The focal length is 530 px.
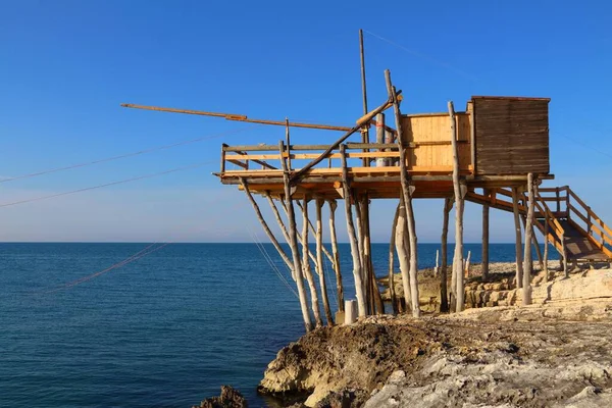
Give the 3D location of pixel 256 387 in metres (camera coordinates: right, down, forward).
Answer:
(-1.55, 5.75, 16.80)

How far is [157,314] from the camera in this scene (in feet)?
112

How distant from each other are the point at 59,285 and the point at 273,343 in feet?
132

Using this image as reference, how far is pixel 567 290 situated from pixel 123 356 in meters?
17.1

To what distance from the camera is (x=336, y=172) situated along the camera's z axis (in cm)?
1770

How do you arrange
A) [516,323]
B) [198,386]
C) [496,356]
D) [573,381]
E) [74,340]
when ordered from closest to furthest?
[573,381] < [496,356] < [516,323] < [198,386] < [74,340]

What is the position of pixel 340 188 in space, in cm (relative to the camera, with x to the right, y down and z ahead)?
(115, -53, 1802)

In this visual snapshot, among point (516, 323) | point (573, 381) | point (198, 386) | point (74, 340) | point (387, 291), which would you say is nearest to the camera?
point (573, 381)

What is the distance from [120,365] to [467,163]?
14822mm

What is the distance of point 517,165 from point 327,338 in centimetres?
807

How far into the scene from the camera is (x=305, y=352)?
15453 mm

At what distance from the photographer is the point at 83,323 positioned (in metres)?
30.4

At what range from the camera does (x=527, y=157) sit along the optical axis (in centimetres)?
1695

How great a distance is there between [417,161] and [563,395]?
9852 millimetres

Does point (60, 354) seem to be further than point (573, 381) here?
Yes

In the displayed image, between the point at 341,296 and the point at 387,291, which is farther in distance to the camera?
the point at 387,291

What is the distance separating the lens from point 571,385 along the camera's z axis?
9109 millimetres

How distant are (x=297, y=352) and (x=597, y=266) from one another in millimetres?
25054

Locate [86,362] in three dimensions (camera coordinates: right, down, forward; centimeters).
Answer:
(-873, 630, 2122)

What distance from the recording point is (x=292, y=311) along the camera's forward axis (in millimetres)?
34469

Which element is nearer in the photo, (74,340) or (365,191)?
(365,191)

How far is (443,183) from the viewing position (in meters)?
18.0

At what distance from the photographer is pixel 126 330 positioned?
2831 cm
